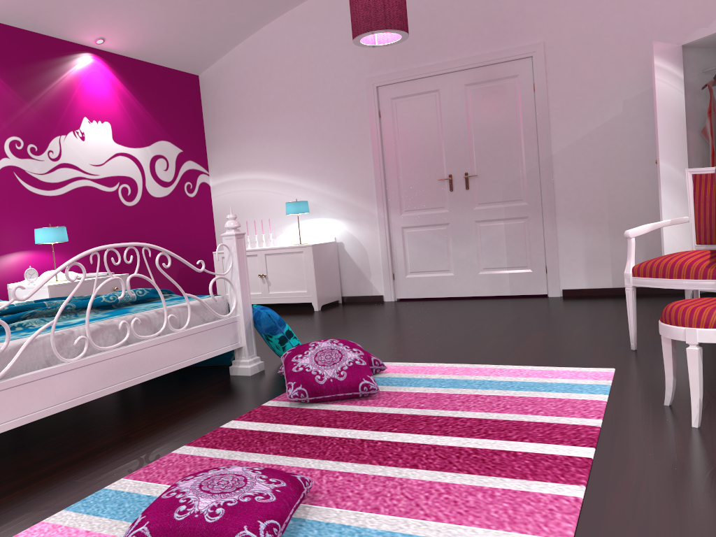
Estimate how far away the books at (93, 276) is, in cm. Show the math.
Edges: (75, 277), (107, 275)
Real size ≈ 25.0 cm
Size in the image = √((107 − 75)² + (277 − 275)²) = 32 px
Focal length ≈ 620 px
Distance = focal length × real size ÷ size in the image = 620 × 25.0 ÷ 32 = 484.4 cm
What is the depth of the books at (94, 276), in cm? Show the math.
Edges: (75, 277), (108, 275)
Real size ≈ 25.5 cm
Size in the image = √((108 − 75)² + (277 − 275)²) = 33 px
Distance = focal length × real size ÷ size in the image = 620 × 25.5 ÷ 33 = 479.1 cm
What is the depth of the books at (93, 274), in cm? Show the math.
Edges: (71, 273), (114, 274)
Real size ≈ 34.4 cm
Size in the image = √((114 − 71)² + (274 − 273)²) = 43 px
Distance = focal length × real size ÷ size in the image = 620 × 34.4 ÷ 43 = 496.0 cm
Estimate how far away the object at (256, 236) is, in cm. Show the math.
Edges: (255, 221), (255, 248)
Real size ≈ 27.4 cm
Size in the image = 248 − 221 = 27 px
Distance = focal length × real size ÷ size in the image = 620 × 27.4 ÷ 27 = 629.2 cm
